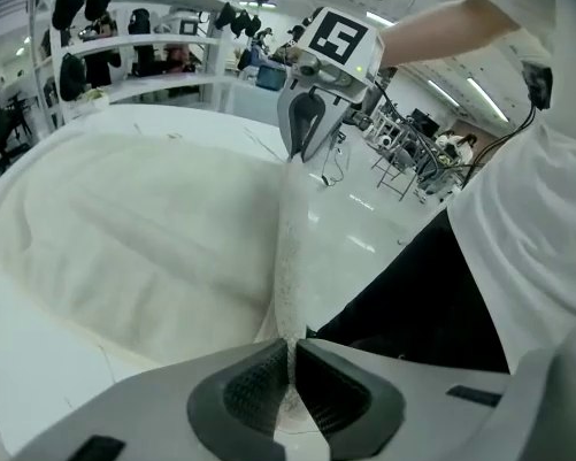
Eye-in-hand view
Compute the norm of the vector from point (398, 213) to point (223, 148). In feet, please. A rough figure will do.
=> 8ft.
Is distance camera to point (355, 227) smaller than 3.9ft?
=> No.
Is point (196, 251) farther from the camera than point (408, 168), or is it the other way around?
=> Point (408, 168).
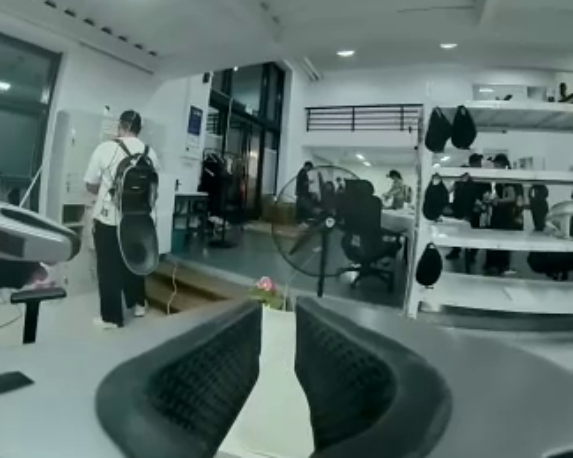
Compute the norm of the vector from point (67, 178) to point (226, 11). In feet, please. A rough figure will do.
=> 7ft.
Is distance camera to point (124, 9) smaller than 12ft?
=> Yes.
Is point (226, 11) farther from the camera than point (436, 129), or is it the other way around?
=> Point (226, 11).
